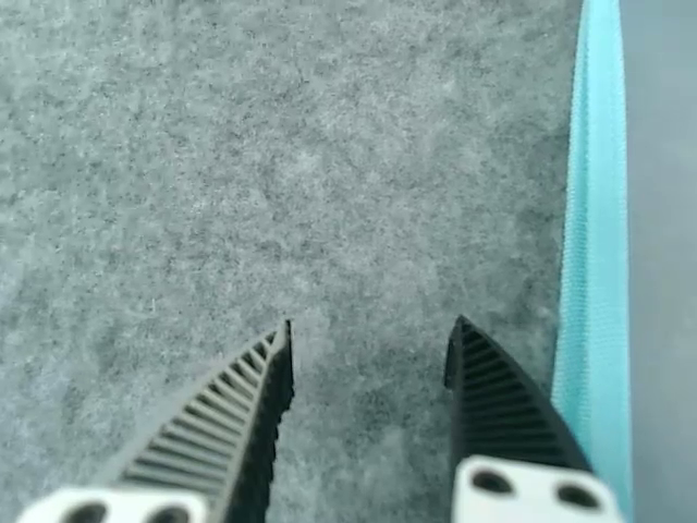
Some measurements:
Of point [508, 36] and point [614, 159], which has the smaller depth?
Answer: point [614, 159]
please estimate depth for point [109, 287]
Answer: 17.2 cm
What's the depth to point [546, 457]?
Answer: 8.8 cm
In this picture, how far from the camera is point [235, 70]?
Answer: 18.8 cm
